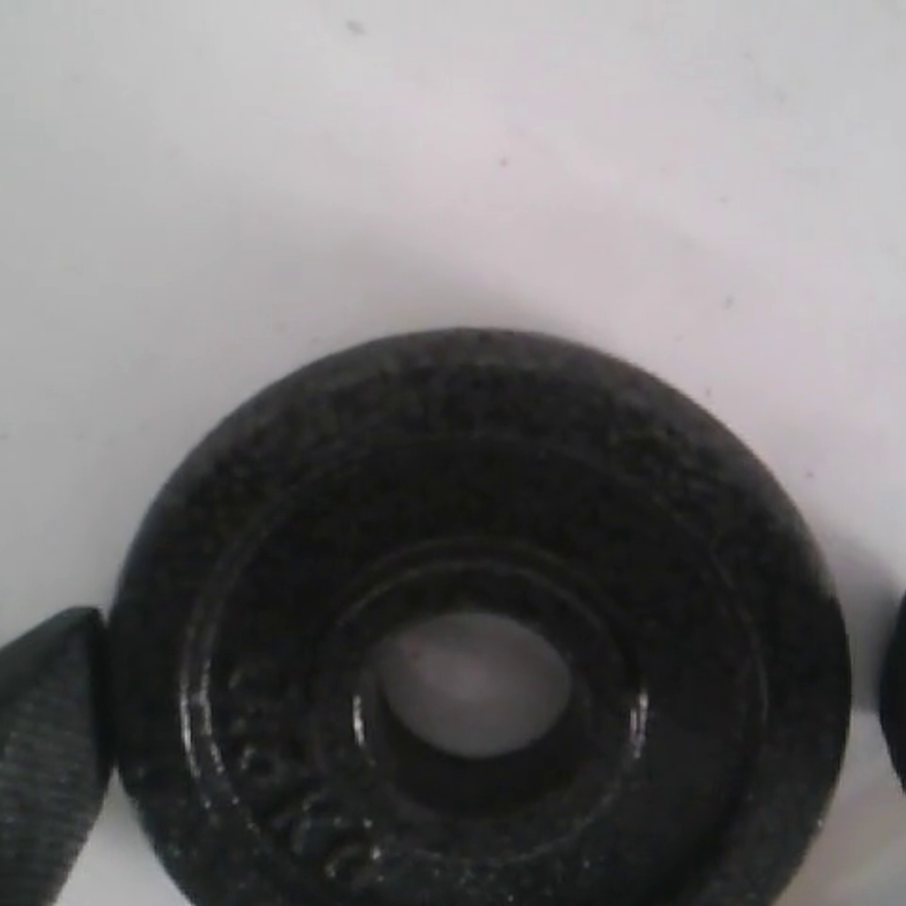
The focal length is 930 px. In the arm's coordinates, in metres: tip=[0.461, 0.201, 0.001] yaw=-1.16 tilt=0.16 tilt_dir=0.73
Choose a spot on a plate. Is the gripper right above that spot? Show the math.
Plate: at (665, 567)
Where the gripper would land: (505, 660)
Error right in the image ≈ 0.018 m
Error up in the image ≈ 0.017 m
Image right, in the arm's axes = (cos(yaw), sin(yaw)) = (cos(-1.16), sin(-1.16)) = (0.399, -0.917)
Image up, in the arm's axes = (-sin(yaw), cos(yaw)) = (0.917, 0.399)
Move = error right × image right + error up × image up = 0.018 × (0.399, -0.917) + 0.017 × (0.917, 0.399) = (0.023, -0.010) m
Target = tip + move = (0.461, 0.201) + (0.023, -0.010) = (0.484, 0.191) m
Distance to move = √(0.023² + (-0.010)²) = 0.025 m
Lined up (within 0.02 m)? 0.025 ≥ 0.02, so no
